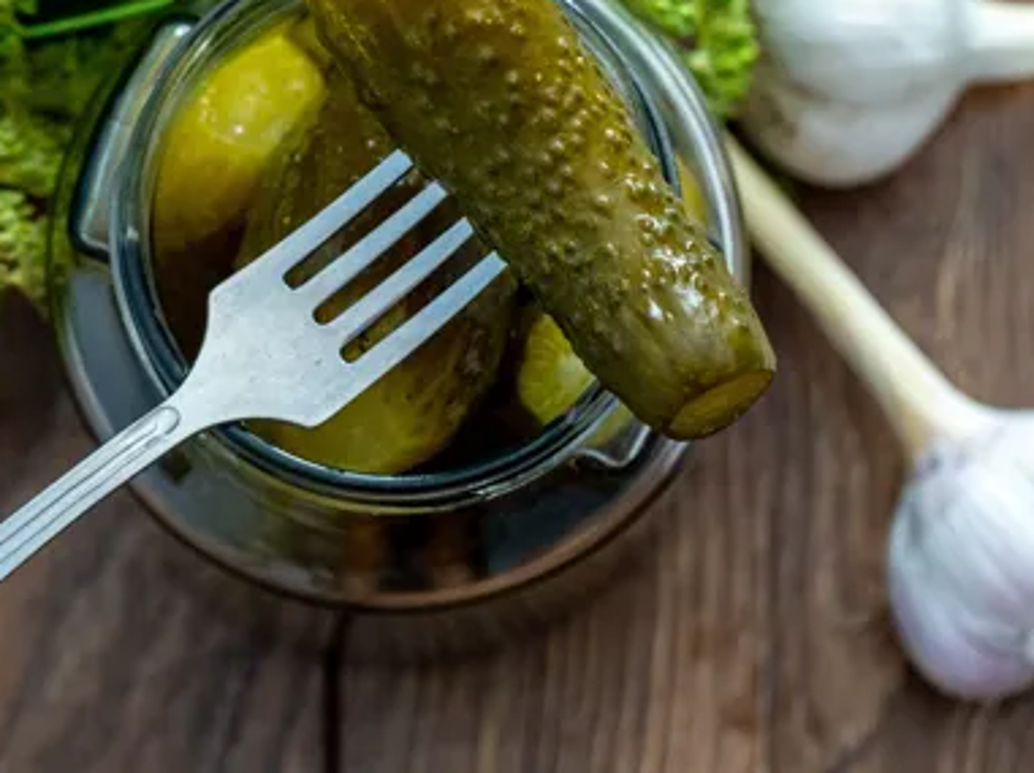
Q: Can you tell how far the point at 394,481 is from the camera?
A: I'd say 38.4 centimeters.
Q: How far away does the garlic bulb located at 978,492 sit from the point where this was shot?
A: 50.5 centimeters from the camera.
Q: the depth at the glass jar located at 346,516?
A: 41.3 centimeters or so.
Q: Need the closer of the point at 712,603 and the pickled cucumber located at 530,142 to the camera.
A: The pickled cucumber located at 530,142, by the look of it.
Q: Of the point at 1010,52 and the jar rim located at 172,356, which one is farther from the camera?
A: The point at 1010,52 is further.
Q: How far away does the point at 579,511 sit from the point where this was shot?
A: It's roughly 42.8 centimeters from the lens.
